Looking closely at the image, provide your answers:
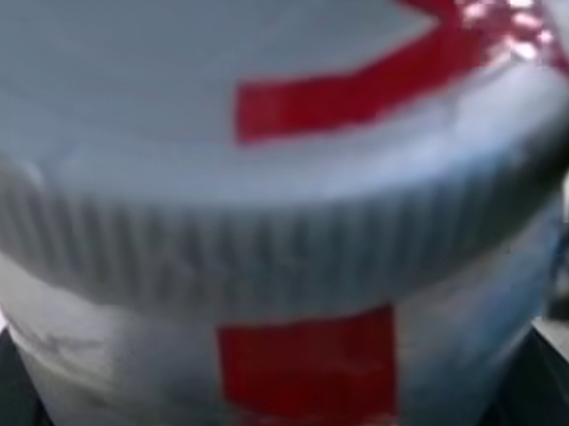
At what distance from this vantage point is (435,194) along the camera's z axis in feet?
0.163

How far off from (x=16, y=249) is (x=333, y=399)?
0.028m

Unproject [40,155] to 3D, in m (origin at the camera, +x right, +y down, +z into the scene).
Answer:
(-0.017, -0.004, 0.052)

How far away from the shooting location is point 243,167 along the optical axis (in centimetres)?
5.0

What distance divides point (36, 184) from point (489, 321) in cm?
3.8

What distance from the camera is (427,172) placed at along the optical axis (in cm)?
4.9

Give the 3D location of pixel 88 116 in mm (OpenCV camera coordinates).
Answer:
(-14, -7, 53)

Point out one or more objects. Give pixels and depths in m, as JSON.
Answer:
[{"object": "bottle", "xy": [257, 159], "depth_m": 0.050}]

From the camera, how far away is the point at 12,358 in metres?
0.093

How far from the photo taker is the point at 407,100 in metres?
0.051

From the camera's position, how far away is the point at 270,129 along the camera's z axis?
0.051 metres

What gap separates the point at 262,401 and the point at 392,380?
11 mm

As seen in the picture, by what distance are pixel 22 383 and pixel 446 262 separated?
5.8cm

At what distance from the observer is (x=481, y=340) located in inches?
2.61

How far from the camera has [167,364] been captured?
2.36 inches
